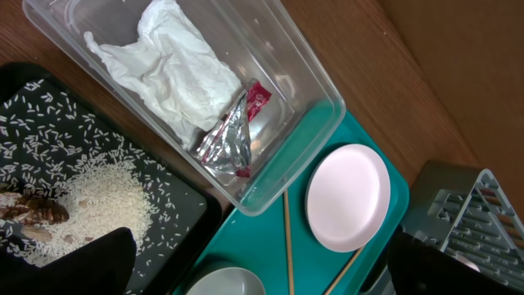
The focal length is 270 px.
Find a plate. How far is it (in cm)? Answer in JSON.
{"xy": [348, 192], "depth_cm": 47.3}
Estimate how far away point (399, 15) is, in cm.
48.4
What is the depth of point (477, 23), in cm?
41.3
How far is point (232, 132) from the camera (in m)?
0.333
